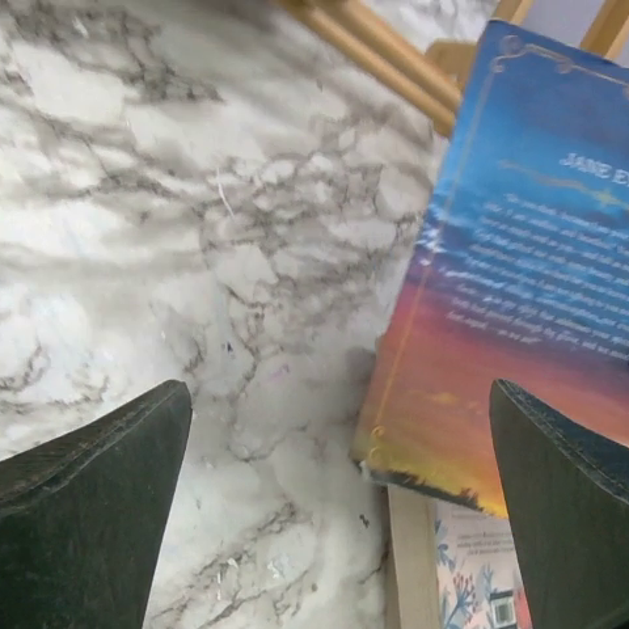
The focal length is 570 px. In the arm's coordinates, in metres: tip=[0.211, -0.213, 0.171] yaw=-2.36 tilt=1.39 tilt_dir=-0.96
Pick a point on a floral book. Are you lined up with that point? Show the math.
Floral book: at (608, 169)
Spot straight below the gripper: (105, 478)
Gap right in the picture ≈ 0.120 m
Gap up in the picture ≈ 0.120 m
Picture right, in the arm's axes = (cos(yaw), sin(yaw)) = (cos(-2.36), sin(-2.36)) = (-0.710, -0.704)
Picture up, in the arm's axes = (-sin(yaw), cos(yaw)) = (0.704, -0.710)
Move = gap right × picture right + gap up × picture up = 0.120 × (-0.710, -0.704) + 0.120 × (0.704, -0.710) = (-0.001, -0.170) m
Target = tip + move = (0.211, -0.213) + (-0.001, -0.170) = (0.210, -0.383) m
Length of the move = √((-0.001)² + (-0.170)²) = 0.170 m
Lined up (within 0.02 m)? 0.170 ≥ 0.02, so no
